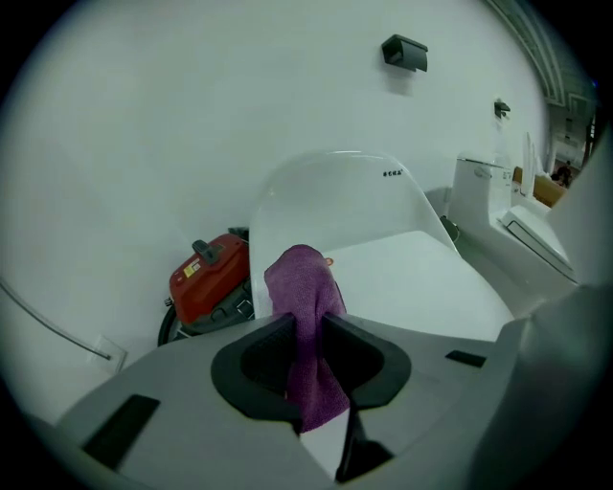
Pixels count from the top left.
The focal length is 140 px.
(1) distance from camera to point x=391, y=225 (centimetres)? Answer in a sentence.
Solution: It's 28.6 centimetres away.
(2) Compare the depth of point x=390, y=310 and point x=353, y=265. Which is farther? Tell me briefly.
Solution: Farther: point x=353, y=265
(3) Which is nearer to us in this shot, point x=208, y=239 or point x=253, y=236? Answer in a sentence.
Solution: Point x=253, y=236 is closer to the camera.
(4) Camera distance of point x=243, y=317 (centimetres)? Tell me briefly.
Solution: Maybe 33.2 centimetres.
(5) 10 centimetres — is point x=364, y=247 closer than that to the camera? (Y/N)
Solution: N
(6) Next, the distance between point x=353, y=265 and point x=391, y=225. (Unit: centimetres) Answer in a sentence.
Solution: I'd say 14.5 centimetres.
